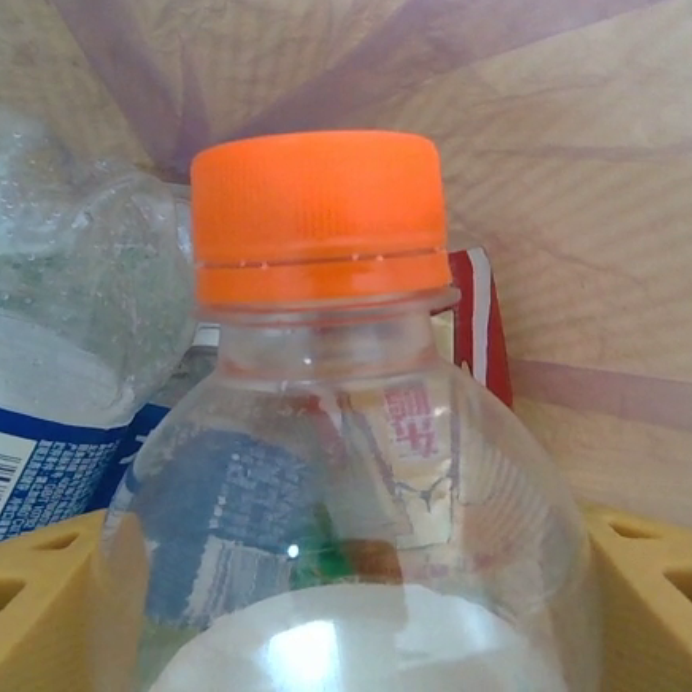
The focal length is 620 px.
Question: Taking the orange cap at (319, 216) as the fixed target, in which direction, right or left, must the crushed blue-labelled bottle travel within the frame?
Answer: Right.

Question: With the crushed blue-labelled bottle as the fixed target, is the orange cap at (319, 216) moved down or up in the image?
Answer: Down.

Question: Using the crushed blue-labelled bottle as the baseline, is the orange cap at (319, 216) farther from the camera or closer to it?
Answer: Closer.

